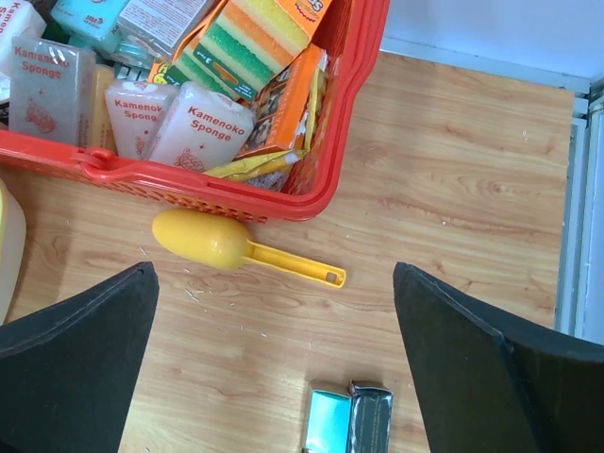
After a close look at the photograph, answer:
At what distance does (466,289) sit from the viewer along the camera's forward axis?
19.21 inches

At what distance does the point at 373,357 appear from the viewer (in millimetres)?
465

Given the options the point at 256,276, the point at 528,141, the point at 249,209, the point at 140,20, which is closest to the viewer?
the point at 249,209

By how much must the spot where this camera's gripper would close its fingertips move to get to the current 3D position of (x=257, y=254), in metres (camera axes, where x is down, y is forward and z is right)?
(0.015, 0.322, -0.037)

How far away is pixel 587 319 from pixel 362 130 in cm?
36.2

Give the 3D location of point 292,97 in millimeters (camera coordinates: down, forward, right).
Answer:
(-108, 340, -9)

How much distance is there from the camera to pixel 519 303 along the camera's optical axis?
489 mm

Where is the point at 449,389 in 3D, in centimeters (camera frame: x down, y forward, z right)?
(4.1, 10.4, 3.7)

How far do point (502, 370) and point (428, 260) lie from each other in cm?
42.6

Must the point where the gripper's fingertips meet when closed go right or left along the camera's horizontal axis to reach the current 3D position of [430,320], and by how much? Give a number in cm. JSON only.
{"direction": "right", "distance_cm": 5.1}

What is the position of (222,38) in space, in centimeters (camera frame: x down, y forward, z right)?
(-16.4, 34.7, -7.0)

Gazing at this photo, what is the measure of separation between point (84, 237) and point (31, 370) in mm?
445

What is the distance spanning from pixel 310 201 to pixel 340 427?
0.882ft

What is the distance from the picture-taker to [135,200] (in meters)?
0.478

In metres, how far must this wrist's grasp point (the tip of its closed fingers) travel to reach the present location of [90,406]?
0.070

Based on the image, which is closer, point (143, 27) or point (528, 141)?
point (143, 27)

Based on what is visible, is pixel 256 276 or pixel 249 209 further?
pixel 256 276

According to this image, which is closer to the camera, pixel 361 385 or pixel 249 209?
pixel 249 209

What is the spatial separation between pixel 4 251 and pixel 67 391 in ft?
1.330

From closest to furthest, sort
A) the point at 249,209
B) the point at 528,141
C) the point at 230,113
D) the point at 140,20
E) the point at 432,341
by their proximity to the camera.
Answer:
the point at 432,341 → the point at 249,209 → the point at 230,113 → the point at 140,20 → the point at 528,141

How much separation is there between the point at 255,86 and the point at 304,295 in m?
0.237

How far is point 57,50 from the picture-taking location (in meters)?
0.347

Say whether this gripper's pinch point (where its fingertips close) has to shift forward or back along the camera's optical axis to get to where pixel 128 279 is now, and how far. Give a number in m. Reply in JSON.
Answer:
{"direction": "back", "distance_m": 0.028}

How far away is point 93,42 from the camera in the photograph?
40.5 centimetres

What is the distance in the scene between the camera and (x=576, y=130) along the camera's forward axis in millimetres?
556

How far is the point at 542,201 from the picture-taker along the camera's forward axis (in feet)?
1.690

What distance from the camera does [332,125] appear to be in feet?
0.837
